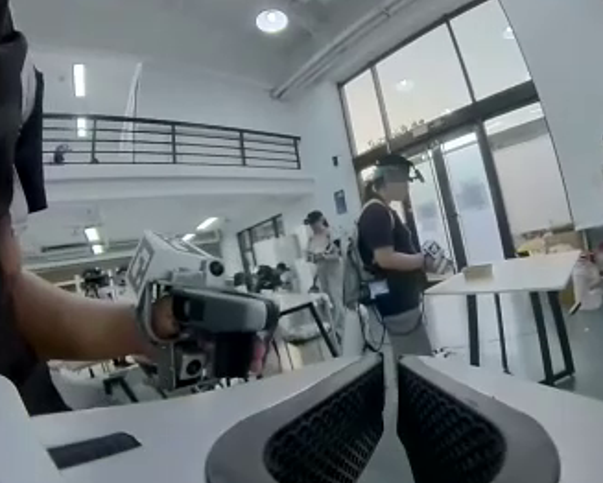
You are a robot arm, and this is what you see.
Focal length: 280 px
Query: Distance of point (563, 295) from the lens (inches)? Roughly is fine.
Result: 74 in.
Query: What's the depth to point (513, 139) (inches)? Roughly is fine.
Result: 112 in.
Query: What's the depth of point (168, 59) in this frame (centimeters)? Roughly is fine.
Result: 429 cm.
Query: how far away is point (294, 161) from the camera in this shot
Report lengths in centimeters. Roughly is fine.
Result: 559 cm.
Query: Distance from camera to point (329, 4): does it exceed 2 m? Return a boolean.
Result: True
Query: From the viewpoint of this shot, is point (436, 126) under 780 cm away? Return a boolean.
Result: True
